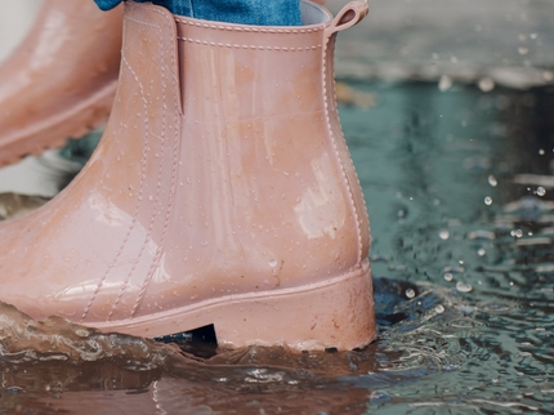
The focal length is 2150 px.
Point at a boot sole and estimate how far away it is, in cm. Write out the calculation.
Position in the image: (276, 317)
Edge pixels: (85, 325), (374, 309)
Size in the image = √((374 − 85)² + (325 − 309)²) = 289 px
Real size ≈ 16.9 cm
Depth = focal length × real size ÷ size in the image = 2150 × 16.9 ÷ 289 = 125.7 cm
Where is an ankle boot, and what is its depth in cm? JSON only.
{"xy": [199, 199], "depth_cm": 126.5}
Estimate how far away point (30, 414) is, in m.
1.186
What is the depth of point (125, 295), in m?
1.267
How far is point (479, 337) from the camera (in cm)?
126.8
